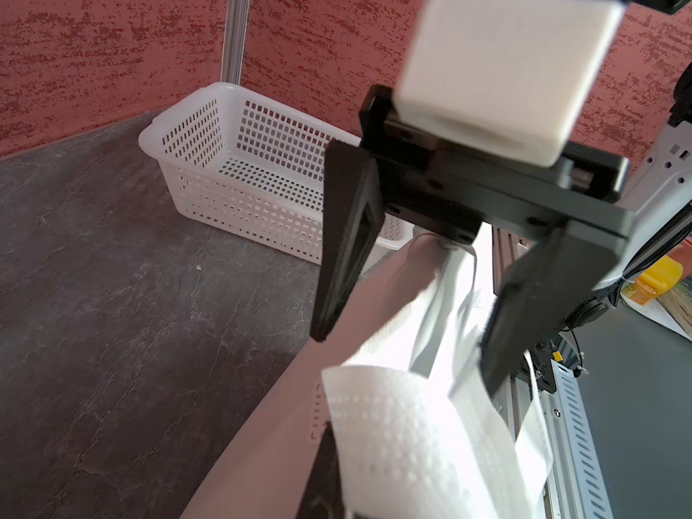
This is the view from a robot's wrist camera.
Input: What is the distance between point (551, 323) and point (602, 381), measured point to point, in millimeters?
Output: about 573 mm
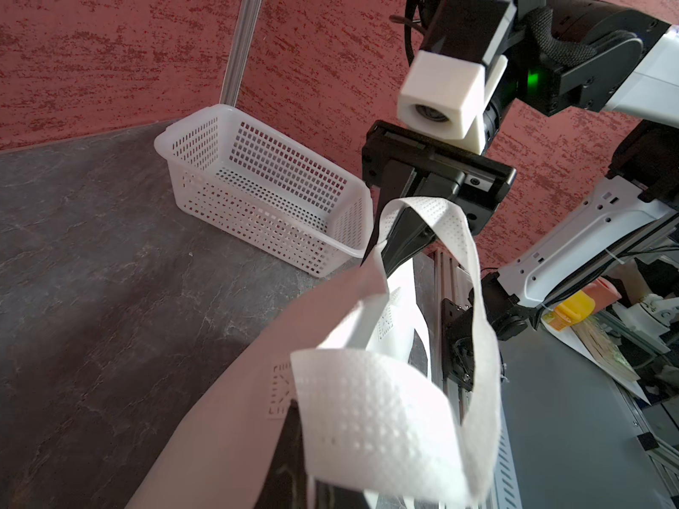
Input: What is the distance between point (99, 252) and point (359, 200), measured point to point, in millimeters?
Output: about 446 mm
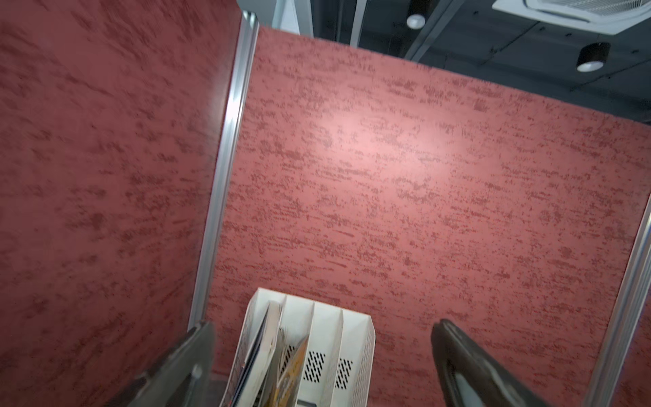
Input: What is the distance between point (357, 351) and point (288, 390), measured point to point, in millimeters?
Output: about 228 mm
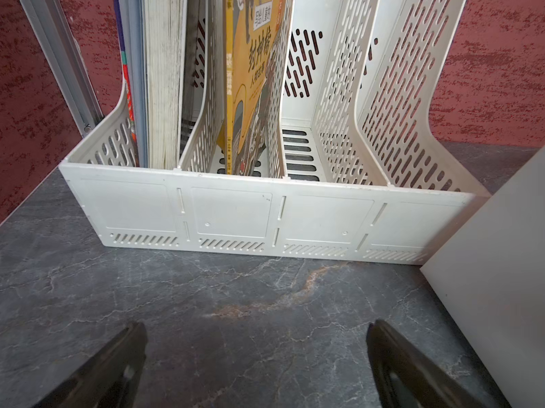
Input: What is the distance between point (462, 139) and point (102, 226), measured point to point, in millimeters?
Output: about 634 mm
